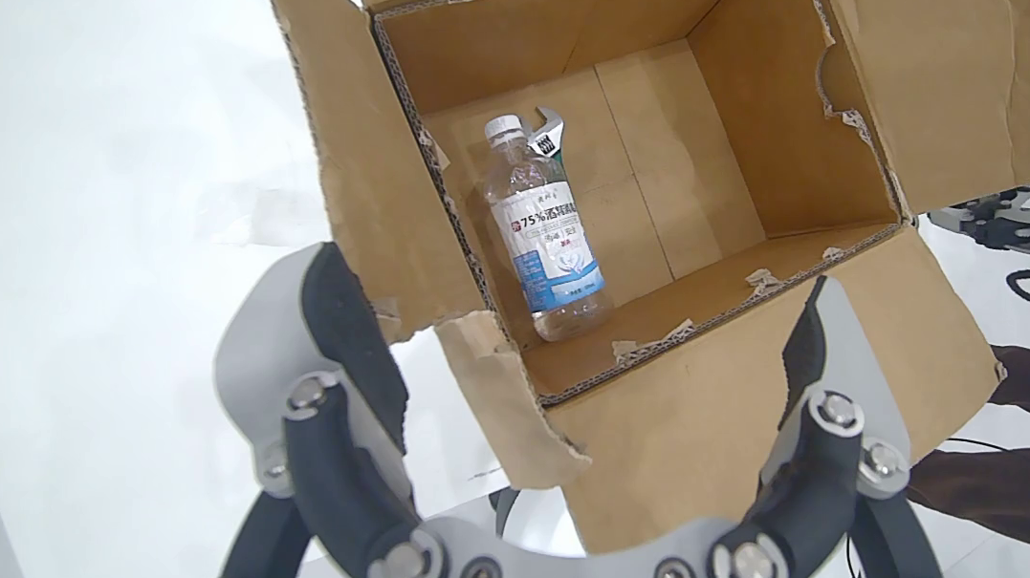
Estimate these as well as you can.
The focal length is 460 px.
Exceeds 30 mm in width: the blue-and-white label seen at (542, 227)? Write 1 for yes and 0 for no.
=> 1
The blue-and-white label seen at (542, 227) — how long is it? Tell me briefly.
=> I'd guess 90 mm.
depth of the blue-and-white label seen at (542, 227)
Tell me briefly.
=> 347 mm, roughly.
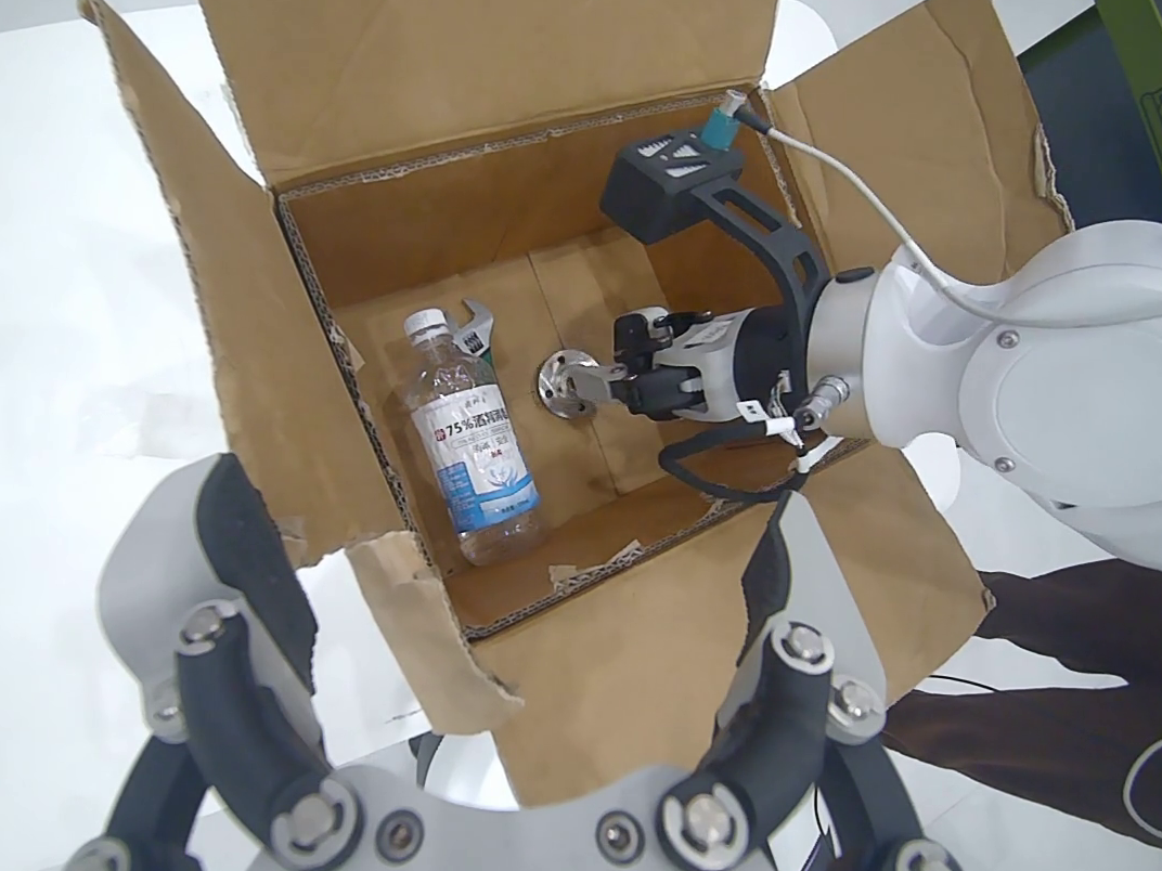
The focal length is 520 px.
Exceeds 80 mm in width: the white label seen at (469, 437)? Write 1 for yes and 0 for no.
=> 0
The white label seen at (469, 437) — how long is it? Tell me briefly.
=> I'd guess 91 mm.
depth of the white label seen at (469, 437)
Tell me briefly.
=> 347 mm, roughly.
